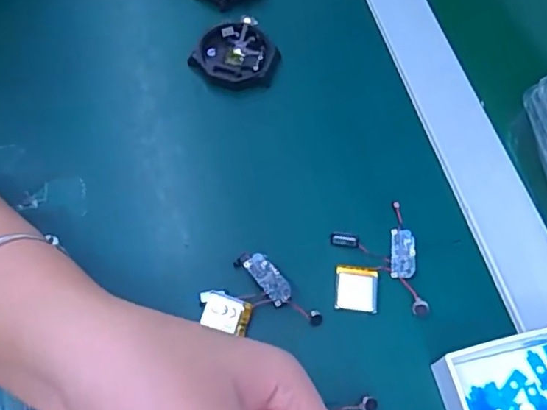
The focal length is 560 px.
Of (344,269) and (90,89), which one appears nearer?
(344,269)

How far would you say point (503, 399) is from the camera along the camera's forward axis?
0.918 feet

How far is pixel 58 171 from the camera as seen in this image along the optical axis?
0.320 metres

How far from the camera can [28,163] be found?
0.325 m

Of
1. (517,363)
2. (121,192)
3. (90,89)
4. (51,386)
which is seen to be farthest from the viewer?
(90,89)

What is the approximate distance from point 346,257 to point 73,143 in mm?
174

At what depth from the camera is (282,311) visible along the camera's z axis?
0.291 m

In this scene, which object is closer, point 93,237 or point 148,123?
point 93,237

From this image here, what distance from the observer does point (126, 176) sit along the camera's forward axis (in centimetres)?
32.3

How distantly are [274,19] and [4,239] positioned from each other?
0.931ft

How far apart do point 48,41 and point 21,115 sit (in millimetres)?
61

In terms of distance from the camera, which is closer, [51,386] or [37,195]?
[51,386]

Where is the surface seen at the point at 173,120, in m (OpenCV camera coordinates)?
(-0.064, -0.053, 0.346)

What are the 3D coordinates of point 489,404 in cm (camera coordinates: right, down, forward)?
(10.2, 9.4, 27.9)

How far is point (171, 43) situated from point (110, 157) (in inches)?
3.70

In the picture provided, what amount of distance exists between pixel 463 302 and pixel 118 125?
0.722ft

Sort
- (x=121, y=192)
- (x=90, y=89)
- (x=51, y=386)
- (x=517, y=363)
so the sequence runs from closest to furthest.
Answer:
(x=51, y=386)
(x=517, y=363)
(x=121, y=192)
(x=90, y=89)

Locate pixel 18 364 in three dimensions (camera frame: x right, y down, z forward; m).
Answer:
(-0.092, 0.057, 0.200)

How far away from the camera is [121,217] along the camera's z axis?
1.021 feet

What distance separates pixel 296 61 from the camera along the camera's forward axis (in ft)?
1.380

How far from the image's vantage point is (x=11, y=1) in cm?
38.2

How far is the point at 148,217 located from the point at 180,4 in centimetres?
16.8

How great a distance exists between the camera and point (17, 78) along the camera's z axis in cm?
35.3
